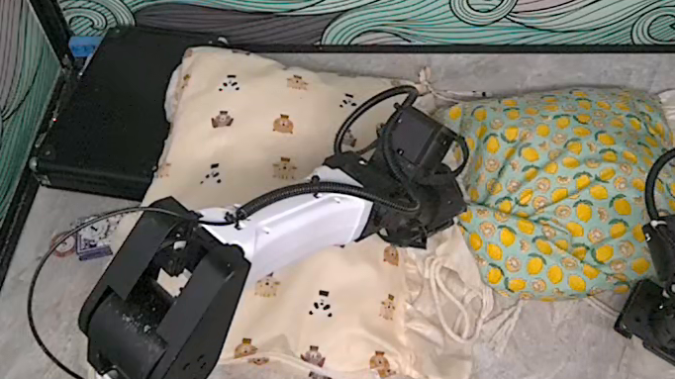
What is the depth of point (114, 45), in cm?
117.0
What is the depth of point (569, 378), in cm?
87.5
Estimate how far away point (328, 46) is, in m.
1.279
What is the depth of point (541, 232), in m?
0.886
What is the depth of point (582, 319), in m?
0.927
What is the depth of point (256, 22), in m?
1.235
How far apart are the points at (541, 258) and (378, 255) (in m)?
0.204
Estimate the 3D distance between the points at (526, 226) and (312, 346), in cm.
29.8
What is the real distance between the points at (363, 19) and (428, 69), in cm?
14.4
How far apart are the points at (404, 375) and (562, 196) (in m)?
0.300
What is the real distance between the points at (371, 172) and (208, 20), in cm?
65.1
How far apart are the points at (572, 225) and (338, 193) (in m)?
0.397
